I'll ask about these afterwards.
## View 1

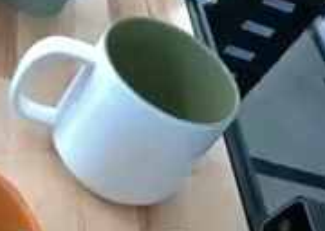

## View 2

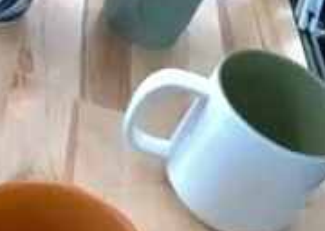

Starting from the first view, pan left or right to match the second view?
Left.
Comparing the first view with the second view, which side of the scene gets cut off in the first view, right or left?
Left.
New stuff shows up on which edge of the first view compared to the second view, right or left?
Right.
